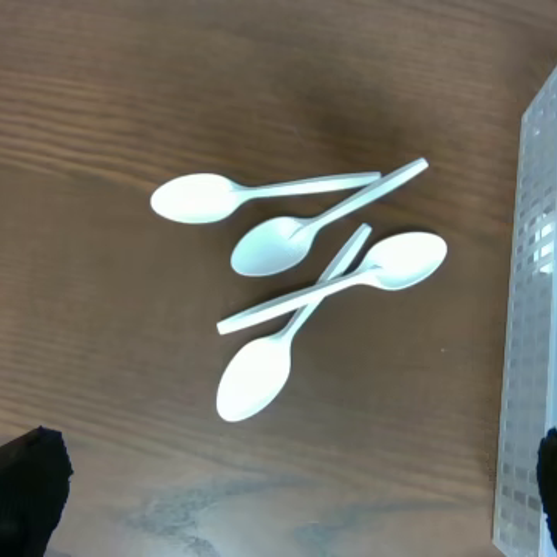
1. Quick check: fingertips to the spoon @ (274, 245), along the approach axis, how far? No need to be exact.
0.26 m
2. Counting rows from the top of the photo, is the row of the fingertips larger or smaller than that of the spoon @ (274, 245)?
larger
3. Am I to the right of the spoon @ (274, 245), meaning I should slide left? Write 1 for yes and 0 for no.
1
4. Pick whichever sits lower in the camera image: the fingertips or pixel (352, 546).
pixel (352, 546)
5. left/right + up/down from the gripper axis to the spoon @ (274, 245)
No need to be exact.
left 0.01 m, down 0.06 m
